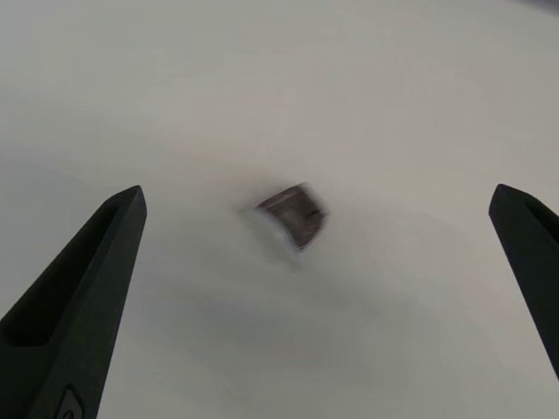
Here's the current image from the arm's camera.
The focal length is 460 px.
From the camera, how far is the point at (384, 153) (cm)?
About 22.3 cm
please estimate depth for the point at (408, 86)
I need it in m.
About 0.224 m
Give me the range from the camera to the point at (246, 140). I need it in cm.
About 22.4 cm
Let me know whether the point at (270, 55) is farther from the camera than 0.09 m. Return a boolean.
True
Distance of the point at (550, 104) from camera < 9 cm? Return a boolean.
False
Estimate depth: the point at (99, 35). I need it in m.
About 0.226 m
